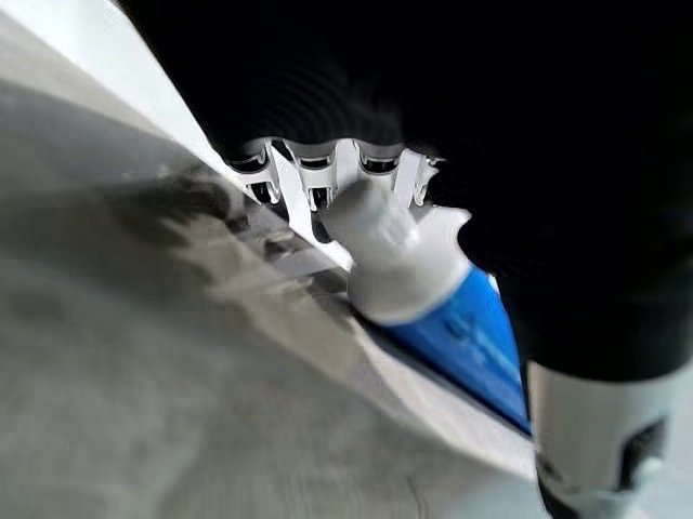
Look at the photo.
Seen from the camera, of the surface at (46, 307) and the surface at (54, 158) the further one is the surface at (54, 158).
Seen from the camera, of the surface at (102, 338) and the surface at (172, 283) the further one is the surface at (172, 283).
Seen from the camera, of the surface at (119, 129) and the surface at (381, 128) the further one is the surface at (119, 129).
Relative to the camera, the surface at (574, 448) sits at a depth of 7.6 centimeters.
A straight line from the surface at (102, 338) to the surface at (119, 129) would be 8.0 centimeters long.
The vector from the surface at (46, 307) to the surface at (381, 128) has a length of 7.2 centimeters.
